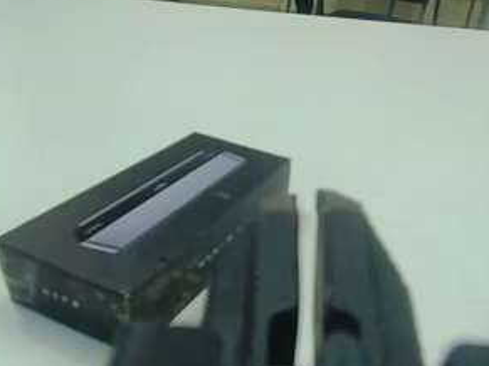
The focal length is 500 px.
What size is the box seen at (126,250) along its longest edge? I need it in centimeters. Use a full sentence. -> Taking its longest dimension, the box seen at (126,250) measures about 12.1cm.
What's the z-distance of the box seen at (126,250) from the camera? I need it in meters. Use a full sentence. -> The depth of the box seen at (126,250) is 0.167m.
